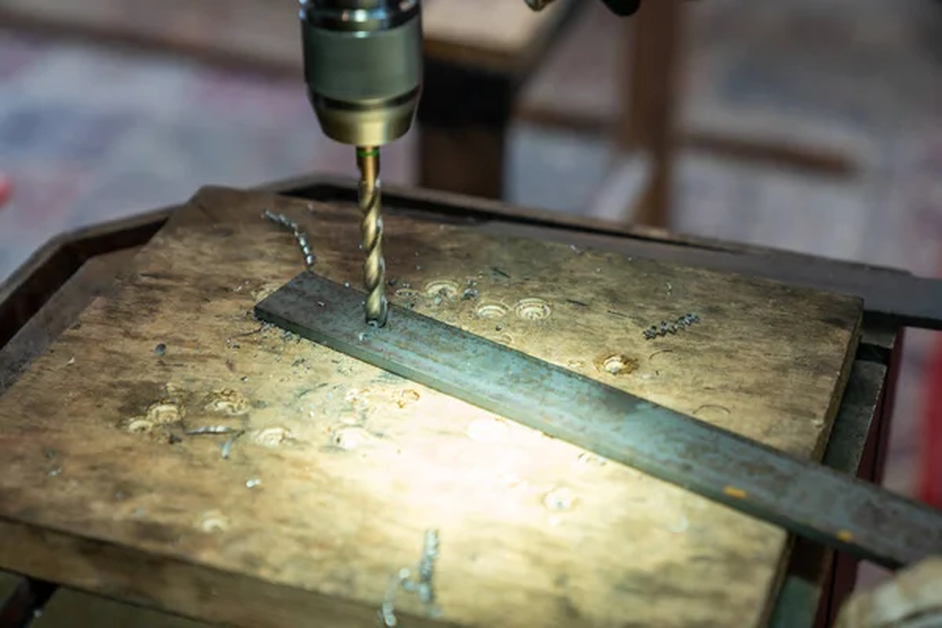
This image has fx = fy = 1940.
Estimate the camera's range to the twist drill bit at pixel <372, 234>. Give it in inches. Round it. 36 in or so.
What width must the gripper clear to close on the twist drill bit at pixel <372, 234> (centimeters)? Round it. Approximately 1 cm.
